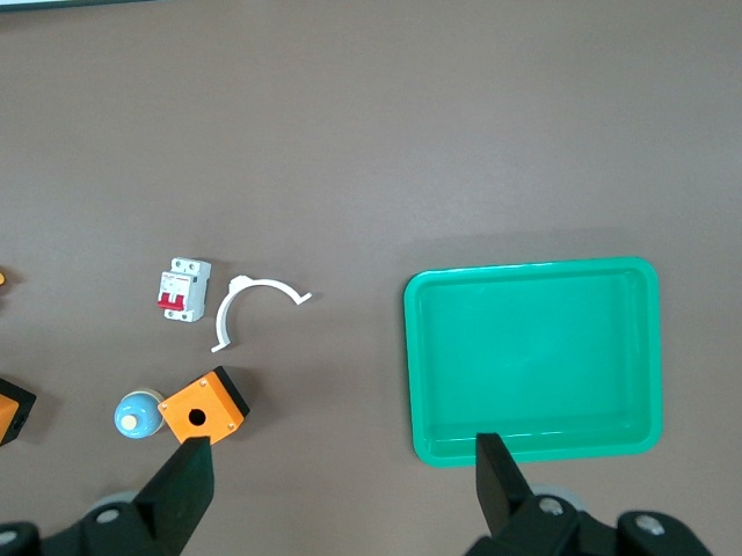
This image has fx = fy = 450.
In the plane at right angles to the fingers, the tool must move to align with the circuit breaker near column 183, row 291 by 217 millimetres left and 1 millimetre up.
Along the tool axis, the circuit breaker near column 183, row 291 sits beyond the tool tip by 386 millimetres.
